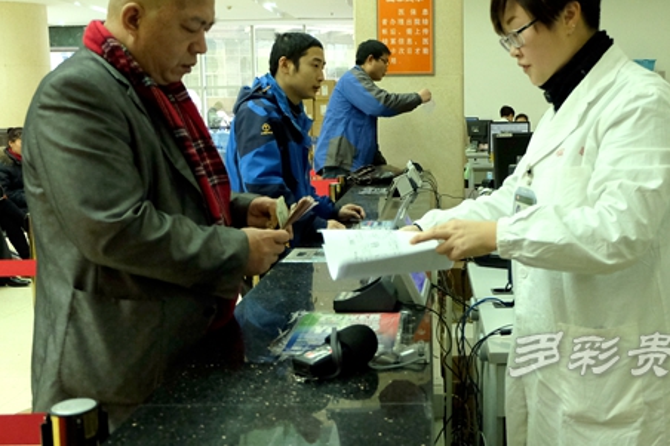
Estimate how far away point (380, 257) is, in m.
1.05
